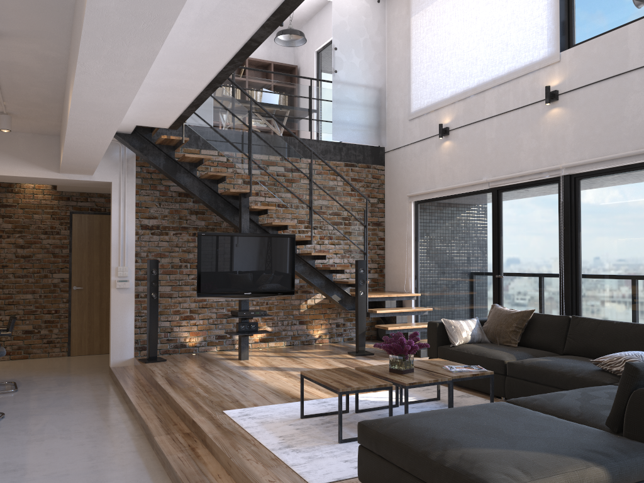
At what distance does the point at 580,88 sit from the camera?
5452mm

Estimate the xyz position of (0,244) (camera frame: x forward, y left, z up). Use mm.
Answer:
(7806, 4494, 72)

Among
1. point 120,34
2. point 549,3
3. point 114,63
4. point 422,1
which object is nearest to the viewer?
point 120,34

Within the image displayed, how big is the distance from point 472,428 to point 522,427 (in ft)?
0.80

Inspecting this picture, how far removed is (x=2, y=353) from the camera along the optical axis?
19.2ft

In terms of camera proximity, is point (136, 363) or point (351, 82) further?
point (351, 82)

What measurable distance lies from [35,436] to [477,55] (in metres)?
6.10

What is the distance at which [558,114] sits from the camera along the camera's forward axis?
5.68 meters

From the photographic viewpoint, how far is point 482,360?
4.88 meters

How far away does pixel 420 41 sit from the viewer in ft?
25.5

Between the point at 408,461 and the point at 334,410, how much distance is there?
1965 millimetres

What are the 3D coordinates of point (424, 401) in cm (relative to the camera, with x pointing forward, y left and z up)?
(463, -85, -126)

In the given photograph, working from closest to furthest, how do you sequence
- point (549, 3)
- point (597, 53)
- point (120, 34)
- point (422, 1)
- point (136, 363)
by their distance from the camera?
point (120, 34) → point (597, 53) → point (549, 3) → point (136, 363) → point (422, 1)

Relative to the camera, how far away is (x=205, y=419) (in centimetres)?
414

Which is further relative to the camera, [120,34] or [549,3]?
[549,3]

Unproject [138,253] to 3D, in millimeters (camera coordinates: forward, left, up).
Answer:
(6937, 2288, -38)

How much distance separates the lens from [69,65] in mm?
3955

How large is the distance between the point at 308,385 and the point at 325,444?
68.8 inches

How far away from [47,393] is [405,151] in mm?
5512

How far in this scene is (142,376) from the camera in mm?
6226

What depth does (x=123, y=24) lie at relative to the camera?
97.3 inches

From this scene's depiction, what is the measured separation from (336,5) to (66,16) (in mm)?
5552

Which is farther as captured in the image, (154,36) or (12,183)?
(12,183)
